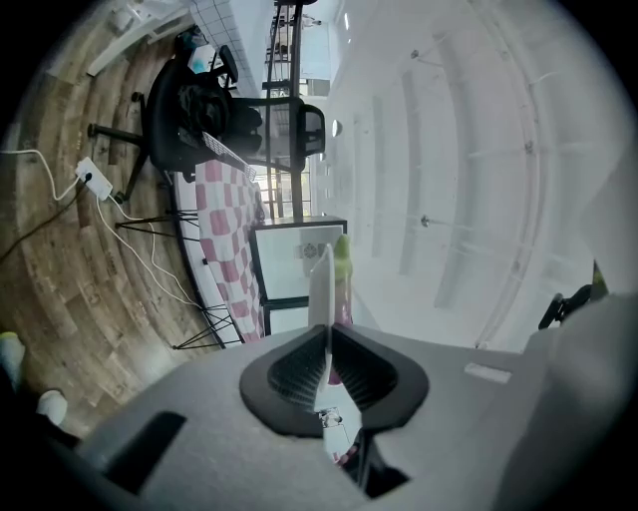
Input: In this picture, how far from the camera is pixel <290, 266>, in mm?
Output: Approximately 1011 mm
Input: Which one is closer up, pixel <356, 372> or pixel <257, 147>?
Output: Pixel <356, 372>
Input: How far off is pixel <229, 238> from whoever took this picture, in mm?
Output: Approximately 512 mm
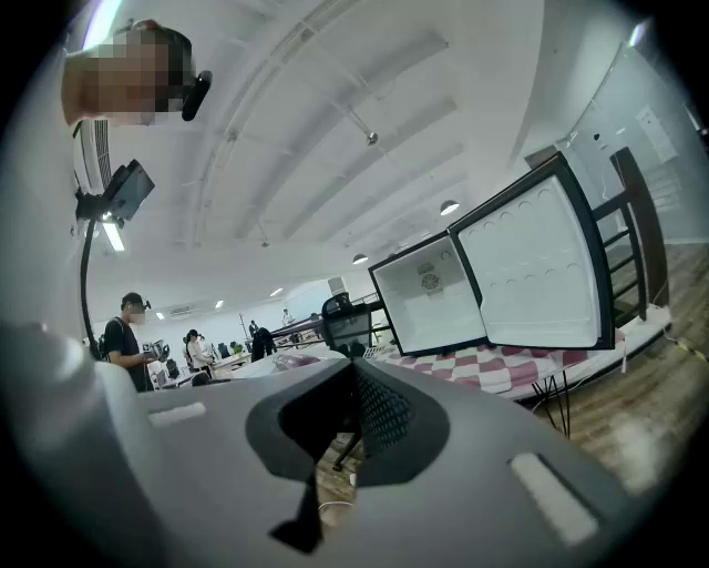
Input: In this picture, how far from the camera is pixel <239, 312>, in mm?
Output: Approximately 4184 mm
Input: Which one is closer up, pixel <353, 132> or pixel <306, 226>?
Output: Pixel <353, 132>
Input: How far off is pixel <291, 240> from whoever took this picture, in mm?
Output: Approximately 4922 mm
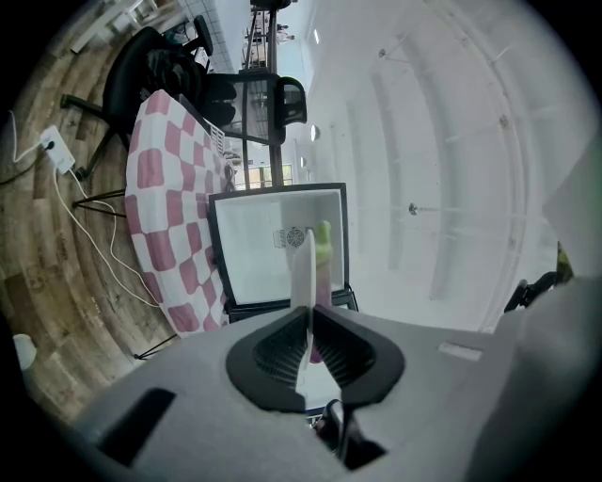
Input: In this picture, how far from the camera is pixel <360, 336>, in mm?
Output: Approximately 62 mm
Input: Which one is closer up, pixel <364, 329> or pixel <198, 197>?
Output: Pixel <364, 329>
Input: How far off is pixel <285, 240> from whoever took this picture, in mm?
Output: Approximately 700 mm
